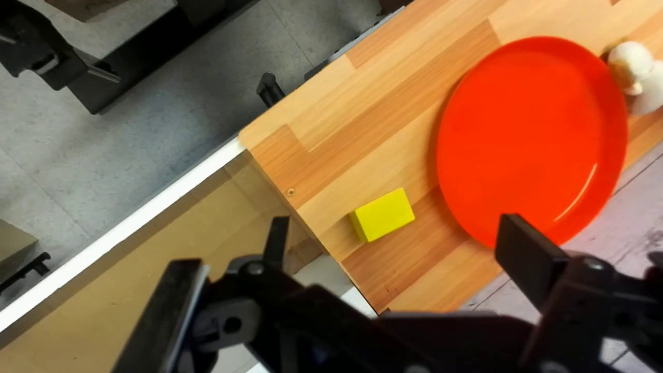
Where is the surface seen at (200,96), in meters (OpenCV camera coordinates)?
(-0.279, -0.194, 0.806)

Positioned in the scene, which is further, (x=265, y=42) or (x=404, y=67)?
(x=265, y=42)

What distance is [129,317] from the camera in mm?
379

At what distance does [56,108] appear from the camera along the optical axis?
0.755 meters

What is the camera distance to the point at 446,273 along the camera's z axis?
1.123 feet

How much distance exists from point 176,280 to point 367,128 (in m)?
0.228

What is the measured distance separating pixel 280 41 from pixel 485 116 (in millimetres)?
608

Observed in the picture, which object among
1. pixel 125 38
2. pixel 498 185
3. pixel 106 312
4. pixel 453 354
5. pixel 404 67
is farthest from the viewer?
pixel 125 38

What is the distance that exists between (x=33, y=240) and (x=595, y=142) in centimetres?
95.1

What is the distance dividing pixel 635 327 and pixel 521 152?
0.802 ft

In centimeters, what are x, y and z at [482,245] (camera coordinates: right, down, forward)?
(13.6, 5.2, 34.3)

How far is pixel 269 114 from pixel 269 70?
57.5 centimetres

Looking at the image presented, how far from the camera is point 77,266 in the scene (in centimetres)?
29.1

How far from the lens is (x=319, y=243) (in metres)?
0.326

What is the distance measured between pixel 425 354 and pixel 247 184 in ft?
1.057

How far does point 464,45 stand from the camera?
1.029 feet

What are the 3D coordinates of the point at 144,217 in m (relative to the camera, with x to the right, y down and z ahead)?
(-0.146, 0.023, 0.295)

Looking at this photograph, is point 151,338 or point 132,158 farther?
point 132,158

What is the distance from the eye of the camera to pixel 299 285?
0.100 metres

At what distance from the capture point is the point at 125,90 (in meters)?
0.765

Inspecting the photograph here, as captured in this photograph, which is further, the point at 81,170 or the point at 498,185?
the point at 81,170

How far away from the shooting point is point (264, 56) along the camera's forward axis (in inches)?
32.18

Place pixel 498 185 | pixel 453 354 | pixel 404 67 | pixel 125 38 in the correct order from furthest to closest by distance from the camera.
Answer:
pixel 125 38
pixel 498 185
pixel 404 67
pixel 453 354
